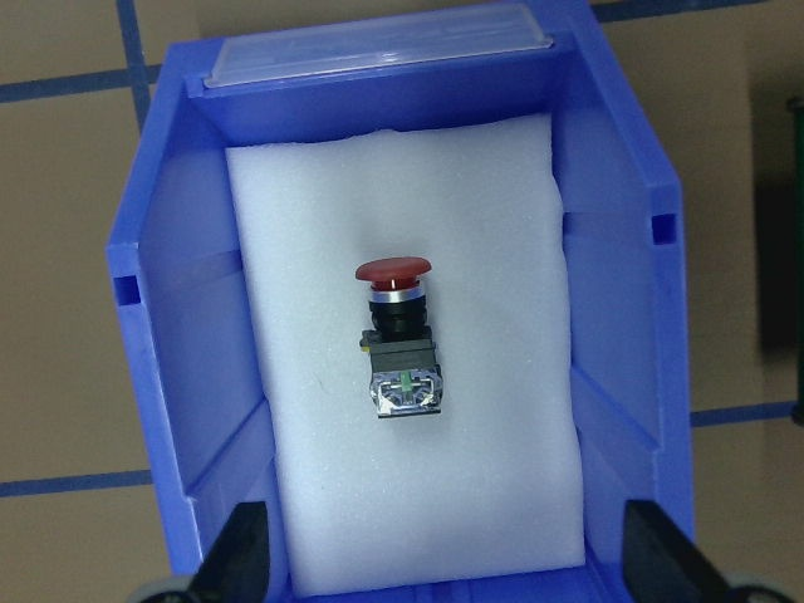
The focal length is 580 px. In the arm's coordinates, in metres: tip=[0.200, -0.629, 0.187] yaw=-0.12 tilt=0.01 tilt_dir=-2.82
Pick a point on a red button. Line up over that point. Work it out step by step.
Red button: pixel (392, 273)
Going straight down, the gripper lands at: (435, 386)
Gap right in the image: about -0.020 m
Gap up in the image: about 0.058 m
Image right, in the arm's axes = (cos(yaw), sin(yaw)) = (cos(-0.12), sin(-0.12)) = (0.993, -0.120)
Image up, in the arm's axes = (-sin(yaw), cos(yaw)) = (0.120, 0.993)
Move = gap right * image right + gap up * image up = -0.020 * (0.993, -0.120) + 0.058 * (0.120, 0.993) = (-0.013, 0.060) m
Target = tip + move = (0.200, -0.629) + (-0.013, 0.060) = (0.187, -0.569) m
Length of the move = sqrt((-0.013)^2 + 0.060^2) = 0.061 m
Lined up before the move (within 0.02 m)? 0.061 >= 0.02, so no
